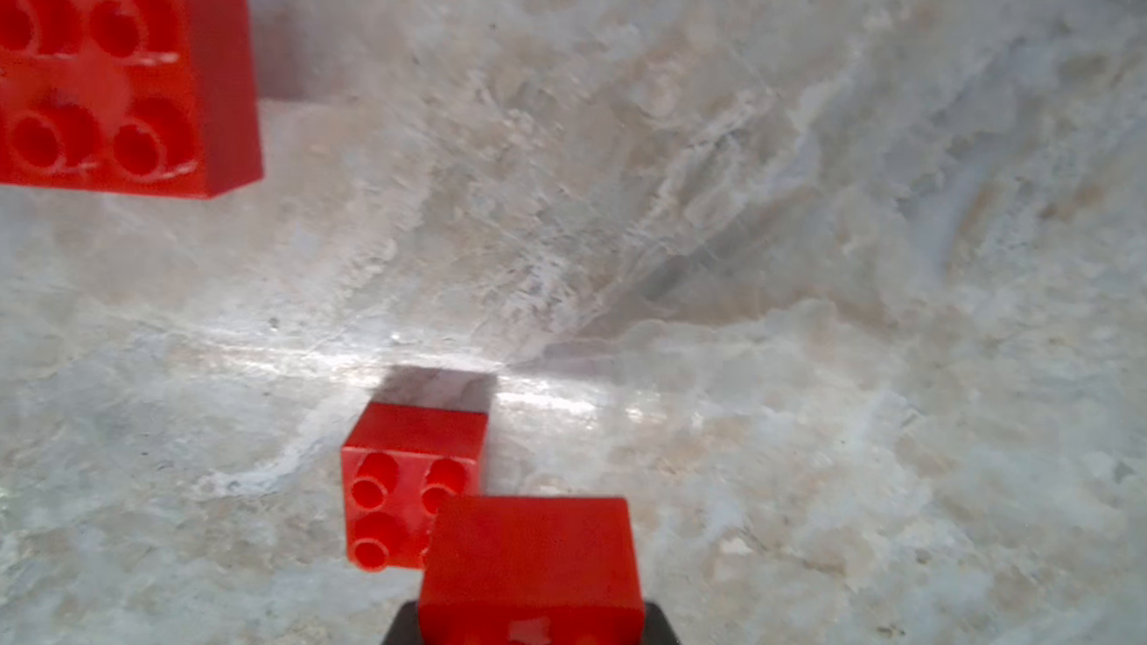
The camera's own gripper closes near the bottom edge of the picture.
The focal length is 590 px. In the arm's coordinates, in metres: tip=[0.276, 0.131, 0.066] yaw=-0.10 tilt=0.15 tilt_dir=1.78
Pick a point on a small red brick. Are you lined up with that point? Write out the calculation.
Small red brick: pixel (531, 562)
Going straight down, the gripper lands at: (551, 635)
Gap right in the image ≈ -0.003 m
Gap up in the image ≈ 0.017 m
Image right, in the arm's axes = (cos(yaw), sin(yaw)) = (cos(-0.10), sin(-0.10)) = (0.995, -0.100)
Image up, in the arm's axes = (-sin(yaw), cos(yaw)) = (0.100, 0.995)
Move = gap right × image right + gap up × image up = -0.003 × (0.995, -0.100) + 0.017 × (0.100, 0.995) = (-0.001, 0.017) m
Goal = tip + move = (0.276, 0.131) + (-0.001, 0.017) = (0.275, 0.148) m
Distance to move = √((-0.001)² + 0.017²) = 0.017 m
Lined up (within 0.02 m)? 0.017 < 0.02, so yes
